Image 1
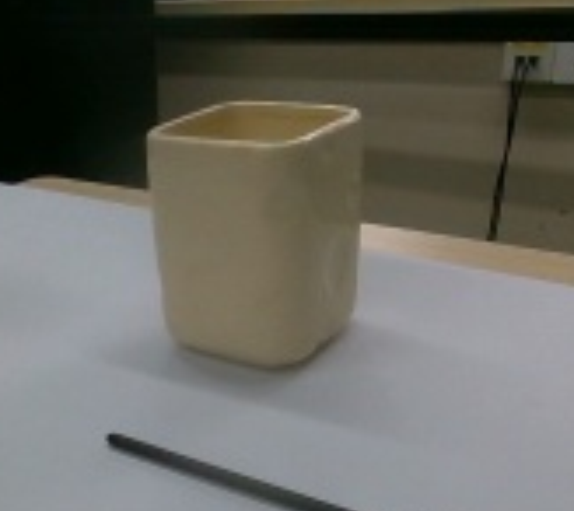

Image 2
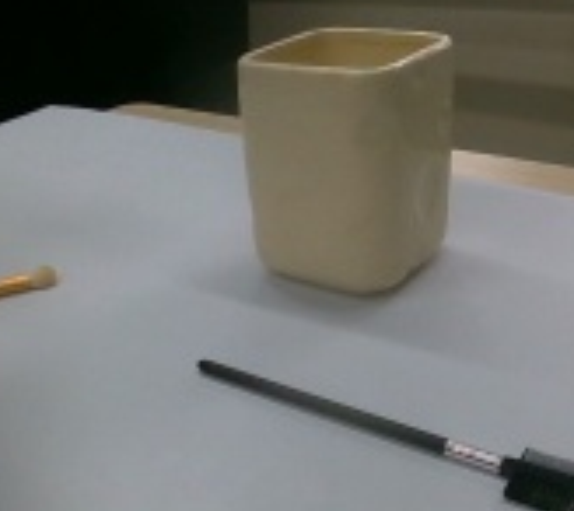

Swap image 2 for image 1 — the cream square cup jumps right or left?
left
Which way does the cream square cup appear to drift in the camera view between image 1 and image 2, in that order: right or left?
right
